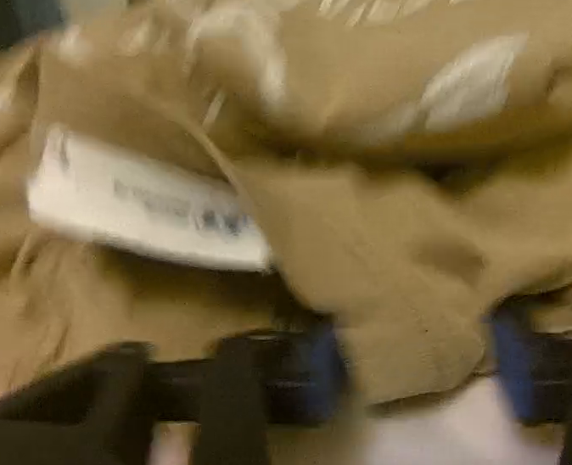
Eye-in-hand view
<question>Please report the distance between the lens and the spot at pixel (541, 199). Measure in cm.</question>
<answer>14.0 centimeters</answer>
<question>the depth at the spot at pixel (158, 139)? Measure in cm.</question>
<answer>14.3 centimeters</answer>
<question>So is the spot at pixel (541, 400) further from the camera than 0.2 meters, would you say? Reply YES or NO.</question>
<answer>NO</answer>
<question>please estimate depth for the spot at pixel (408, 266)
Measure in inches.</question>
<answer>5.1 inches</answer>
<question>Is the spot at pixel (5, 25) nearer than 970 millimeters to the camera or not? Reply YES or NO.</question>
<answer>NO</answer>
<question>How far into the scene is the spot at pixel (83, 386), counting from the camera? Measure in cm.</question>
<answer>8.8 centimeters</answer>
